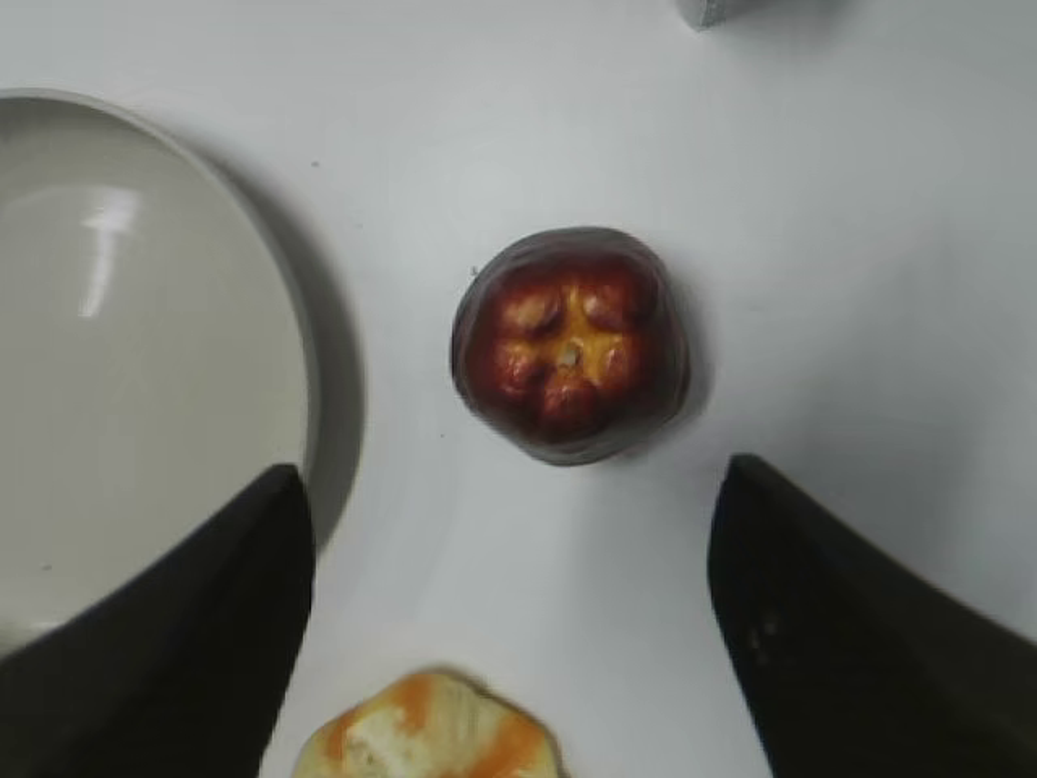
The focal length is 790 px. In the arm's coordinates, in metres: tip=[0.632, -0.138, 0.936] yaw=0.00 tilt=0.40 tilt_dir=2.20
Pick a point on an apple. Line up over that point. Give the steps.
Apple: pixel (567, 344)
Where the gripper would land: (583, 430)
Offset right in the picture ≈ -0.004 m
Offset up in the picture ≈ 0.021 m
Picture right, in the arm's axes = (cos(yaw), sin(yaw)) = (cos(0.00), sin(0.00)) = (1.000, 0.000)
Picture up, in the arm's axes = (-sin(yaw), cos(yaw)) = (0.000, 1.000)
Move = offset right × picture right + offset up × picture up = -0.004 × (1.000, 0.000) + 0.021 × (0.000, 1.000) = (-0.004, 0.021) m
Goal = tip + move = (0.632, -0.138) + (-0.004, 0.021) = (0.628, -0.117) m
Distance to move = √((-0.004)² + 0.021²) = 0.021 m
Lined up to begin with (within 0.02 m)? 0.021 ≥ 0.02, so no
